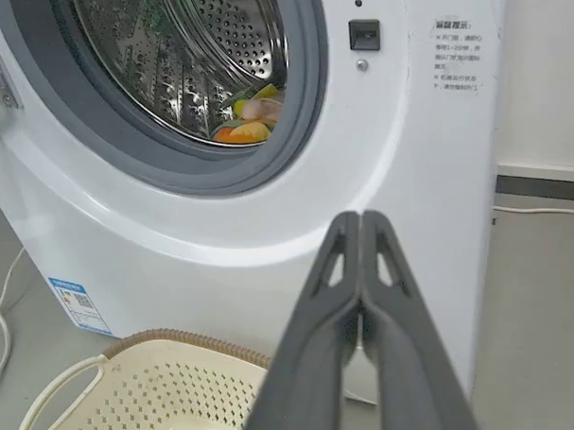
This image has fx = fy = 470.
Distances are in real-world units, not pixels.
[request] How far is pixel (x=333, y=127) to pixel (x=17, y=178)?
[reply] about 41.7 cm
[request] What is the distance between the camera and pixel (x=177, y=358)?
[reply] about 58.5 cm
[request] From the camera, how far is pixel (x=333, y=127)?
[reply] about 38.2 cm
